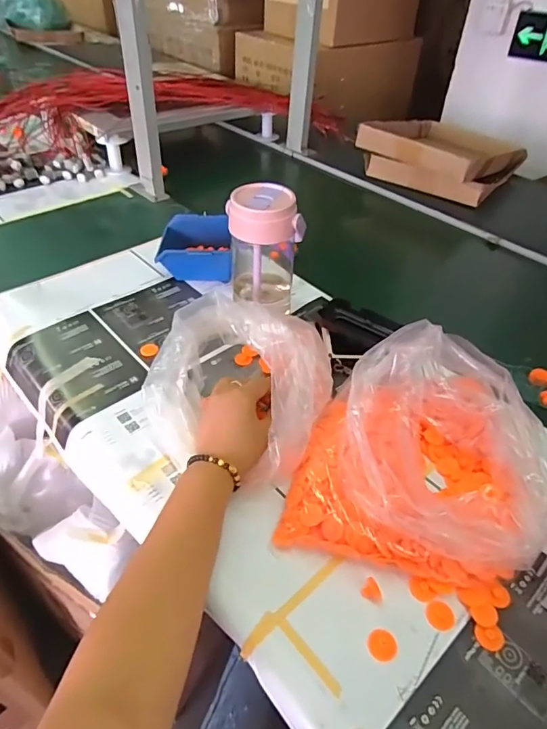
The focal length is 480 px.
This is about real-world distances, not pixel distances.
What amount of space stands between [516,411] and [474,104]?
187.6 centimetres

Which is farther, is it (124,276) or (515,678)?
(124,276)

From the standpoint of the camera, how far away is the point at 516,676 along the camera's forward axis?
0.37 meters

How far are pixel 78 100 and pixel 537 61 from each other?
160.7 cm

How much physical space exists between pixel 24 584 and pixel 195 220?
0.67 metres

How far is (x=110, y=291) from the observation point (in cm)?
71.8

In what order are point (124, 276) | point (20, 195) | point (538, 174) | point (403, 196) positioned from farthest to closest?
1. point (538, 174)
2. point (403, 196)
3. point (20, 195)
4. point (124, 276)

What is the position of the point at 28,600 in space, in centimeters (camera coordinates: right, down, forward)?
(-40.8, 39.2, 79.4)

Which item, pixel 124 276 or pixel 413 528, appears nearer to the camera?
pixel 413 528

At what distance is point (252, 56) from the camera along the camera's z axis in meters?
1.81

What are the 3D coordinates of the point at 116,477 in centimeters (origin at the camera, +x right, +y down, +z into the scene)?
(-16.1, 11.5, 49.0)

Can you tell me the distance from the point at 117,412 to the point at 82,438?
1.80 inches

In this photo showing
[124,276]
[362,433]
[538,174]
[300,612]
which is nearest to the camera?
[300,612]

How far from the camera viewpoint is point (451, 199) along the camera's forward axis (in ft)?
3.26

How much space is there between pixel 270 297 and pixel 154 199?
40.6cm

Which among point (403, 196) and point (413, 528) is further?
point (403, 196)

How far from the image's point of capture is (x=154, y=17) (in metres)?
1.99

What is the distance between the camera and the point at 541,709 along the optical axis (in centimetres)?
35.5

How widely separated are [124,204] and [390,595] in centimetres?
80.2

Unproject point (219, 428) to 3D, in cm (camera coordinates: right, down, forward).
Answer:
(-5.3, 6.4, 47.4)

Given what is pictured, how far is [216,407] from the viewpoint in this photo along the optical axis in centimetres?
48.3

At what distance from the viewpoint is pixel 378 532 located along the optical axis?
437mm

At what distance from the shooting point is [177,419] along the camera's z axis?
1.668 feet
